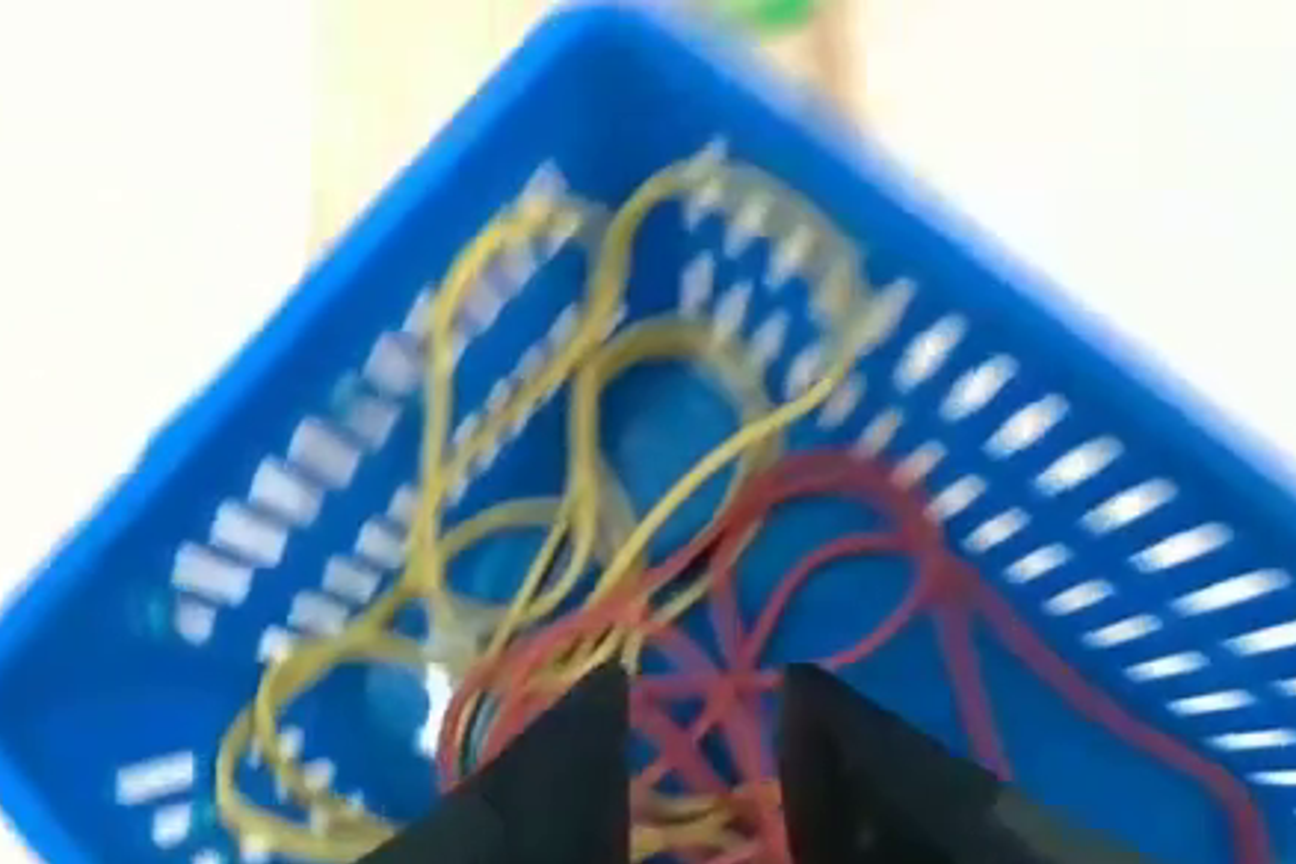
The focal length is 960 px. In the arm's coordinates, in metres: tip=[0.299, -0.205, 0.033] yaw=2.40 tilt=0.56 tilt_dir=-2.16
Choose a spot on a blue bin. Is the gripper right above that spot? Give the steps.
Blue bin: pixel (1232, 616)
Spot straight below the gripper: (716, 718)
Error right in the image ~ 0.058 m
Error up in the image ~ 0.010 m
Image right, in the arm's axes = (cos(yaw), sin(yaw)) = (cos(2.40), sin(2.40)) = (-0.737, 0.675)
Image up, in the arm's axes = (-sin(yaw), cos(yaw)) = (-0.675, -0.737)
Move = error right * image right + error up * image up = 0.058 * (-0.737, 0.675) + 0.010 * (-0.675, -0.737) = (-0.049, 0.032) m
Goal = tip + move = (0.299, -0.205) + (-0.049, 0.032) = (0.250, -0.173) m
Distance to move = sqrt((-0.049)**2 + 0.032**2) = 0.059 m
Lined up (within 0.02 m)? 0.059 >= 0.02, so no
